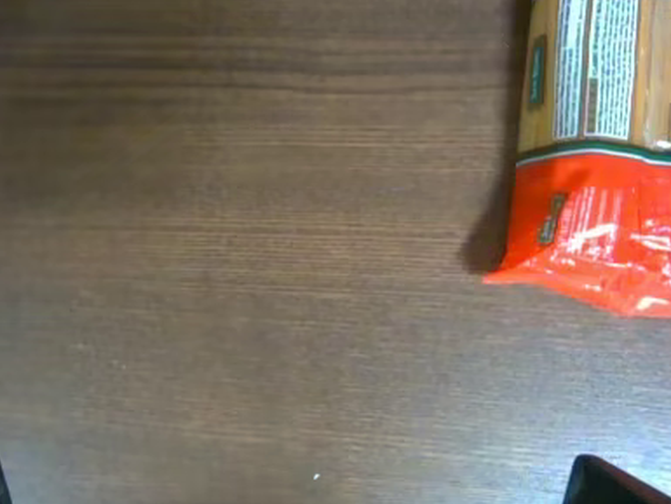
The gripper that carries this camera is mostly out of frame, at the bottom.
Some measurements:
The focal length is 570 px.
How far left or right should I steer the arm to line up with the orange pack at pixel <624, 96> in millimetres? Return JSON. Positive means right. -> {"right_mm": 141}
As seen by the hand camera, should the hand move up or down to line up on the orange pack at pixel <624, 96>? Return JSON. -> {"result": "up"}
